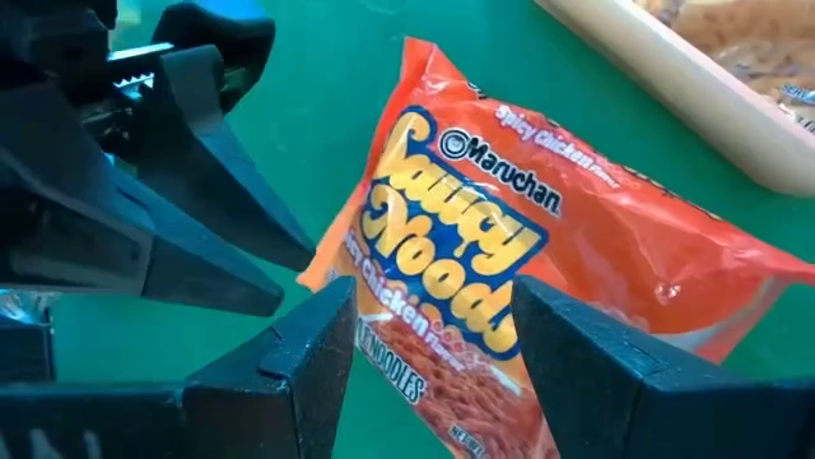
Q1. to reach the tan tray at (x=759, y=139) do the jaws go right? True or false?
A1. true

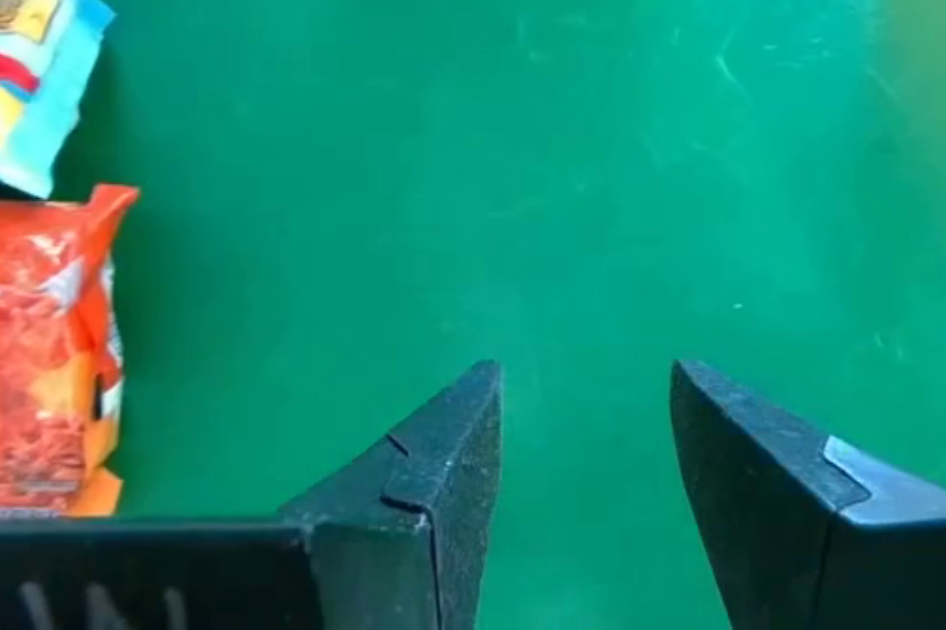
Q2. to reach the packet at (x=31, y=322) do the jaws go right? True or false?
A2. false

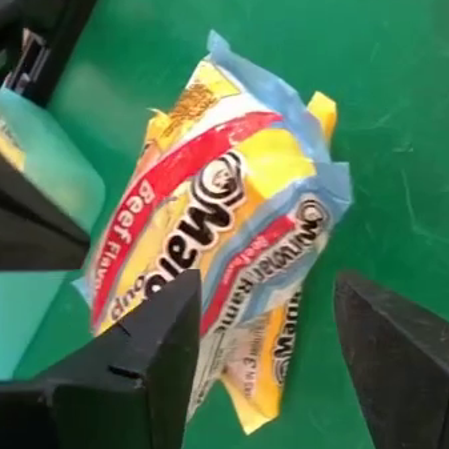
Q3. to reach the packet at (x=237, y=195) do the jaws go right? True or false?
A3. false

